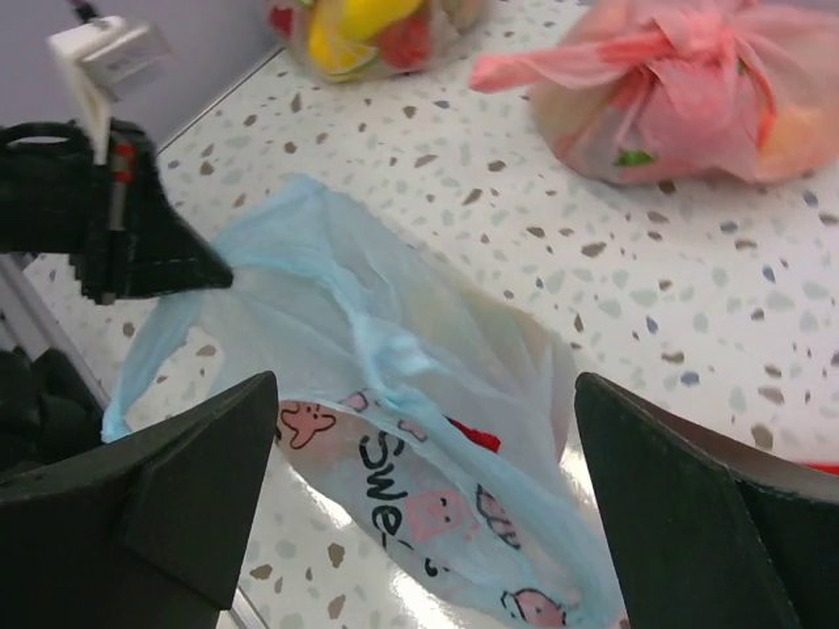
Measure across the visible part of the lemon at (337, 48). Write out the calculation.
Actual size ≈ 7.4 cm
Opposite edges: (310, 23), (360, 70)
Size in pixels = √((360 − 310)² + (70 − 23)²) = 69 px
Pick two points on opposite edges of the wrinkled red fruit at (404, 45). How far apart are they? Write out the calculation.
Actual size ≈ 5.8 cm
Opposite edges: (380, 52), (430, 38)
Size in pixels = √((430 − 380)² + (52 − 38)²) = 52 px
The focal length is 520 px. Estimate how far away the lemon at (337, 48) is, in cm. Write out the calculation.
Depth = focal length × actual size / size in pixels = 520 × 7.4 / 69 = 55.8 cm
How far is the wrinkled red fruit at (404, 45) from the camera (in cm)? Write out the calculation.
Depth = focal length × actual size / size in pixels = 520 × 5.8 / 52 = 58.0 cm
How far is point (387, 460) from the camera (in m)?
0.360
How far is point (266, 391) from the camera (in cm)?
14.0
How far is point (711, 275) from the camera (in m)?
0.473
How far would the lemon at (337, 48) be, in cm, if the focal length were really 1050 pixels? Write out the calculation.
Depth = focal length × actual size / size in pixels = 1050 × 7.4 / 69 = 112.6 cm
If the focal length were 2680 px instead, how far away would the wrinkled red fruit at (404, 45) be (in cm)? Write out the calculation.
Depth = focal length × actual size / size in pixels = 2680 × 5.8 / 52 = 298.9 cm
